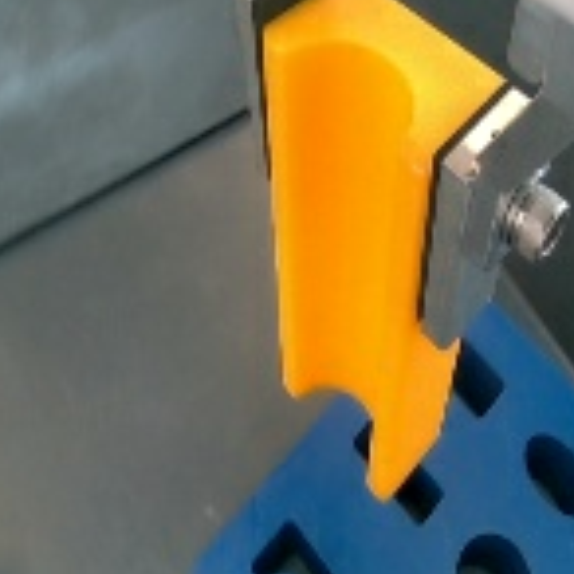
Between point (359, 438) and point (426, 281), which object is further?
point (359, 438)

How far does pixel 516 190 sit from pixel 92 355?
0.396 m

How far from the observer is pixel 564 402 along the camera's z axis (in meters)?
0.368

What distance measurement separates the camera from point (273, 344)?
45.4cm

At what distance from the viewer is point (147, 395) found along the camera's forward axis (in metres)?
0.441

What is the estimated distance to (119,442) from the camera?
427 millimetres

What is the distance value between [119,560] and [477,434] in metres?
0.233

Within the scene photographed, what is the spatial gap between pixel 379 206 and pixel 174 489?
30.0 cm

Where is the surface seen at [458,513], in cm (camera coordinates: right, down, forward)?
(9.9, 9.8, 34.2)

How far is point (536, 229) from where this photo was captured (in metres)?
0.106

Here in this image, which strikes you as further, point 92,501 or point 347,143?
point 92,501

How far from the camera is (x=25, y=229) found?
50.0 centimetres

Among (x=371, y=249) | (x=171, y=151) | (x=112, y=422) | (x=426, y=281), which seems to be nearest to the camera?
(x=426, y=281)

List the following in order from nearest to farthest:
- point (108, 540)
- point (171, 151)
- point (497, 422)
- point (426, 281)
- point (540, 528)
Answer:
1. point (426, 281)
2. point (540, 528)
3. point (497, 422)
4. point (108, 540)
5. point (171, 151)

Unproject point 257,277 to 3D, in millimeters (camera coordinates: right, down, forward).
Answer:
(-22, -5, 480)

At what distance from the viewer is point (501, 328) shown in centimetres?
39.3

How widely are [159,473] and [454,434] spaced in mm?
196

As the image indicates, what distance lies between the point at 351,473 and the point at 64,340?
234 mm

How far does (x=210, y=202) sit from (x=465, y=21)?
22.6cm

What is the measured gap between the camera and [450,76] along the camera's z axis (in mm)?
123

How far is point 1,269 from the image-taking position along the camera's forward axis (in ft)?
1.619

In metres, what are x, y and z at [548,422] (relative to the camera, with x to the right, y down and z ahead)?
(0.161, 0.063, 0.363)

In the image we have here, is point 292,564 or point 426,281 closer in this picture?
point 426,281
